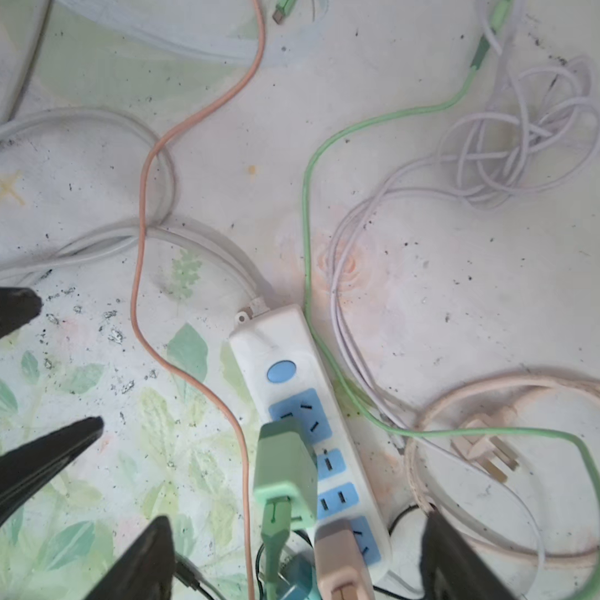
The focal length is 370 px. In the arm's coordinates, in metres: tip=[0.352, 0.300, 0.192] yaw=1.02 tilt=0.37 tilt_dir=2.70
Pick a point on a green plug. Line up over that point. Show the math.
Green plug: at (286, 470)
Going straight down, the gripper lands at: (303, 378)
Error right in the image ≈ -0.007 m
Error up in the image ≈ -0.034 m
Image right, in the arm's axes = (cos(yaw), sin(yaw)) = (cos(1.02), sin(1.02)) = (0.523, 0.852)
Image up, in the arm's axes = (-sin(yaw), cos(yaw)) = (-0.852, 0.523)
Move = error right * image right + error up * image up = -0.007 * (0.523, 0.852) + (-0.034) * (-0.852, 0.523) = (0.025, -0.024) m
Target = tip + move = (0.352, 0.300) + (0.025, -0.024) = (0.377, 0.276) m
Distance to move = sqrt(0.025^2 + (-0.024)^2) = 0.035 m
Lined up already (within 0.02 m)? 0.035 >= 0.02, so no
